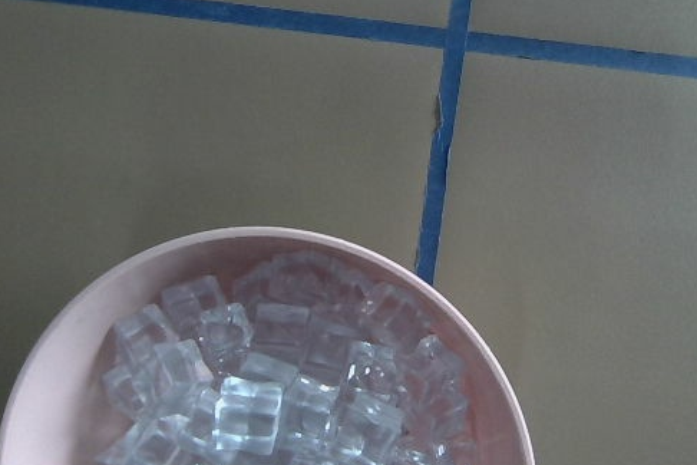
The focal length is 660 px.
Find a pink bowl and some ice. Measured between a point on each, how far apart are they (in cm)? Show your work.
Pink bowl: pixel (58, 419), depth ≈ 27.1 cm
Ice: pixel (250, 404), depth ≈ 26.0 cm
Offset in the image plane ≈ 8.2 cm
Depth offset = 27.1 - 26.0 = 1.1 cm
Total distance = √(offset in the image plane² + depth offset²) = √(8.2² + 1.1²) = 8.3 cm
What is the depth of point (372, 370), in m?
0.287
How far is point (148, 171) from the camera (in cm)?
34.2
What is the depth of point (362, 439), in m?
0.274
